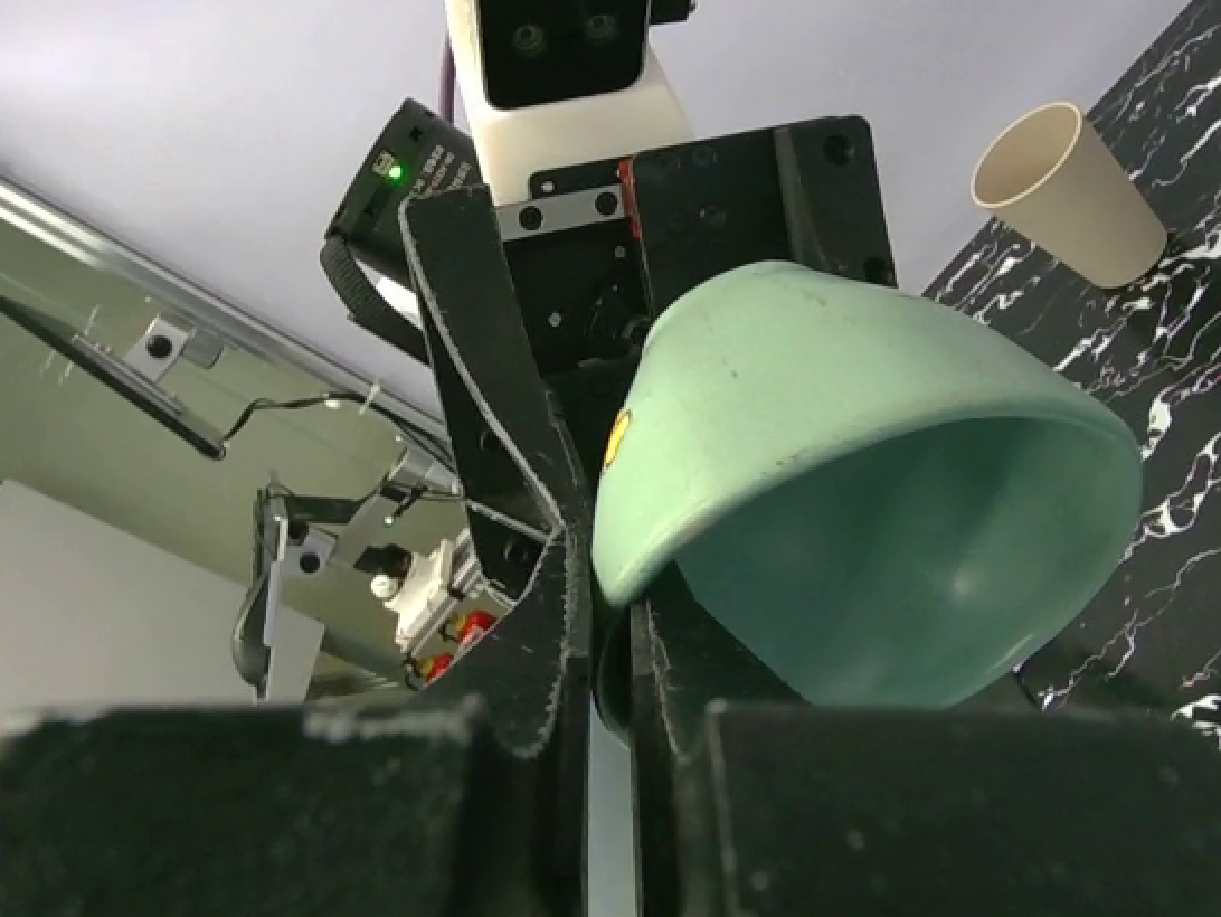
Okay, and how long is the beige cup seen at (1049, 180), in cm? 14.5
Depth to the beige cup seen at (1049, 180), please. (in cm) 57.9
